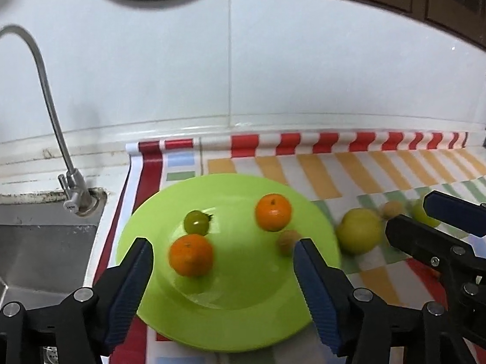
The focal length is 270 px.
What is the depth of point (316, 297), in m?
0.085
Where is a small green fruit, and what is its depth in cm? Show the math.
Location: (197, 221)
Endpoints: (183, 220), (209, 224)
Apparent size = √((209 − 183)² + (224 − 220)²) = 26 px
Real size ≈ 2.8 cm
Depth = focal length × real size / apparent size = 270 × 2.8 / 26 = 29.1 cm
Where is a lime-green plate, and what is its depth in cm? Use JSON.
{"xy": [248, 318], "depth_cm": 20.1}
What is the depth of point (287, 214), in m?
0.274
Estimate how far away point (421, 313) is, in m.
0.061
